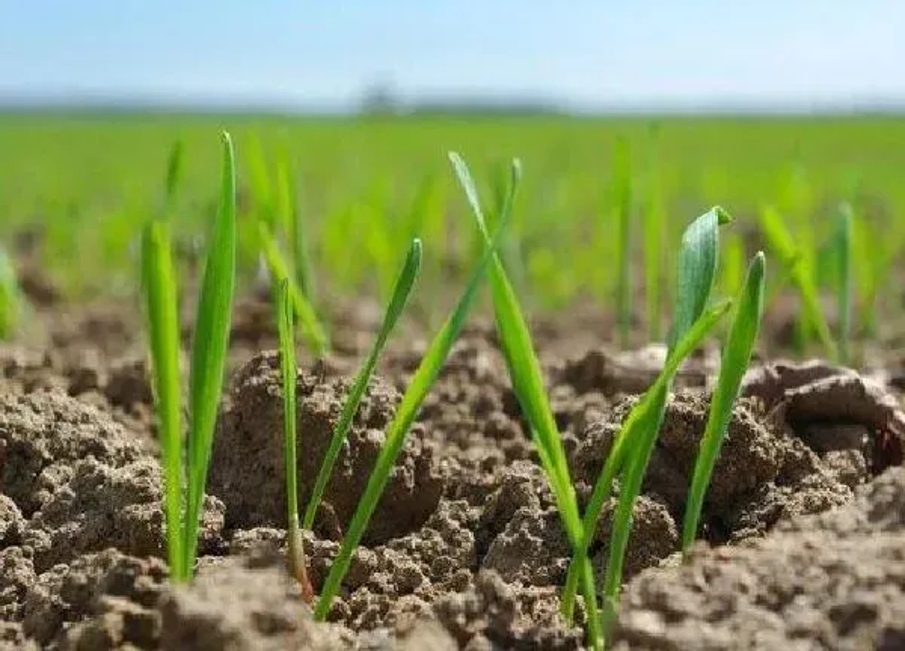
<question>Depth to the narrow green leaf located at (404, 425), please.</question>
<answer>I'd say 13.8 inches.</answer>
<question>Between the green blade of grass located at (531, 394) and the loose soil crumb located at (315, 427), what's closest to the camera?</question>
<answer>The green blade of grass.</answer>
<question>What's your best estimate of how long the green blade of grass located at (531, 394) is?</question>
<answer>close to 3.5 inches</answer>
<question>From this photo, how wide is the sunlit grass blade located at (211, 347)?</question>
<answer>0.2 inches or so.</answer>
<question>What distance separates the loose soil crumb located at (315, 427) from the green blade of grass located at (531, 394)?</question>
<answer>~3.2 inches</answer>
